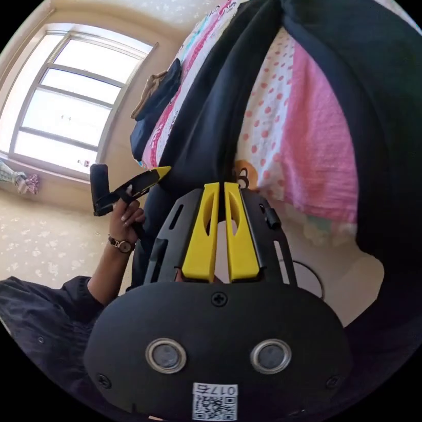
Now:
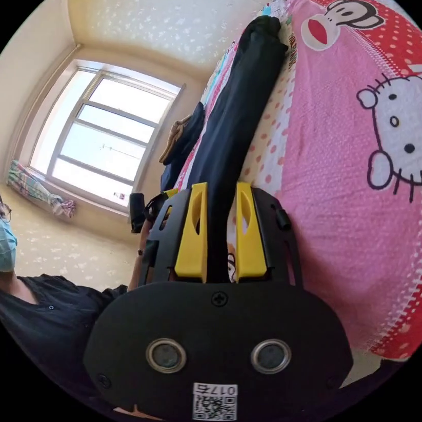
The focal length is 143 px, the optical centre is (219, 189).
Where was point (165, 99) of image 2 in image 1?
[135, 58]
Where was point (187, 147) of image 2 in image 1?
[163, 101]
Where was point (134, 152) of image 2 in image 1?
[99, 115]
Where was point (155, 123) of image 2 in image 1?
[122, 83]
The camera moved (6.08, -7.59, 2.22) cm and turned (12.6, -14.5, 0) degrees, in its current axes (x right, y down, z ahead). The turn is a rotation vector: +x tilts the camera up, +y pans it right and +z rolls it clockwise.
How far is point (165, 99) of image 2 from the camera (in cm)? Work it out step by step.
Match in image 1: (135, 58)
Lens distortion: too large to triangulate
Depth ≈ 192.4 cm
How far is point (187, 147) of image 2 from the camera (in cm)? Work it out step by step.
Match in image 1: (163, 101)
Lens distortion: too large to triangulate
Depth ≈ 73.2 cm
